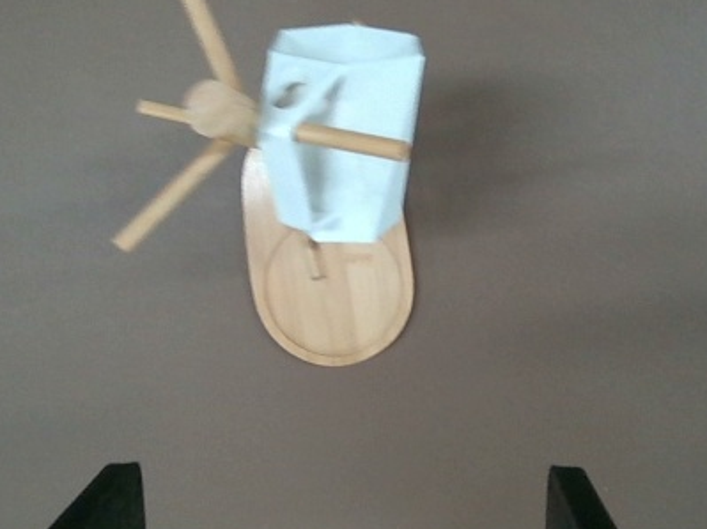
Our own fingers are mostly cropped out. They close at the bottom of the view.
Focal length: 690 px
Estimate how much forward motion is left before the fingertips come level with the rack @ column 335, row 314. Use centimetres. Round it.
42 cm
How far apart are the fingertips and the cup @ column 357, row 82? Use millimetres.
219 mm
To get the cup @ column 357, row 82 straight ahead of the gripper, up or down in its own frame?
up
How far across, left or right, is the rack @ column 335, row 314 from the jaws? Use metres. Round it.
0.04 m to the left
